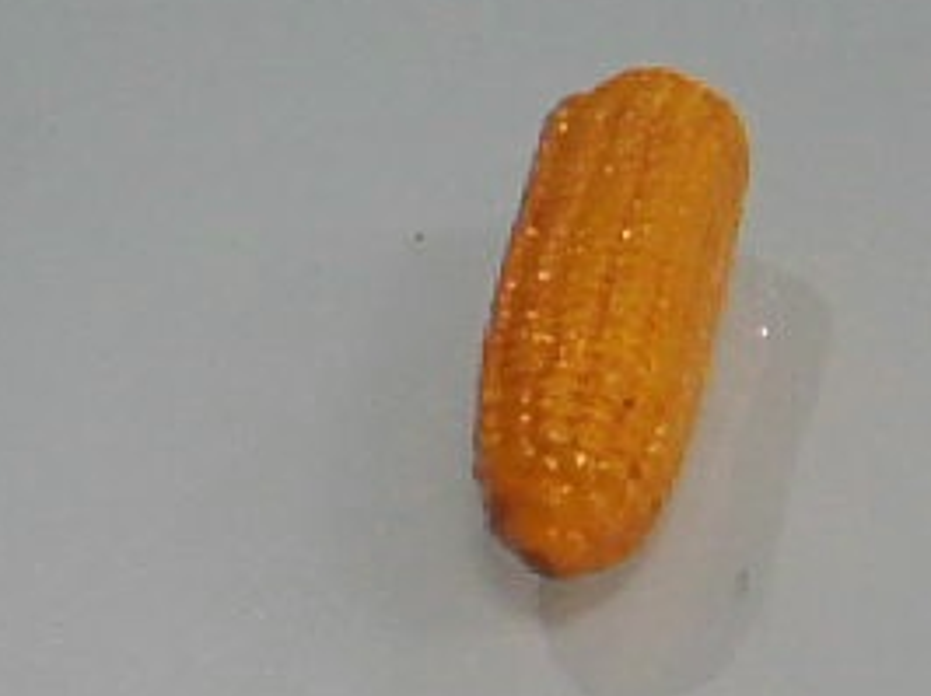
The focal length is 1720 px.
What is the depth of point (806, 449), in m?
0.339
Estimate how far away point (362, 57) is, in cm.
50.1
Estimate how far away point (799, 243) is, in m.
0.389
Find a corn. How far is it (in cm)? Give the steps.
Pixel: (617, 320)
Endpoints: (495, 300), (714, 343)
Size in the image = √((714 − 495)² + (343 − 300)²) = 223 px
Physical size ≈ 4.3 cm
Depth = focal length × physical size / size in the image = 1720 × 4.3 / 223 = 33.2 cm
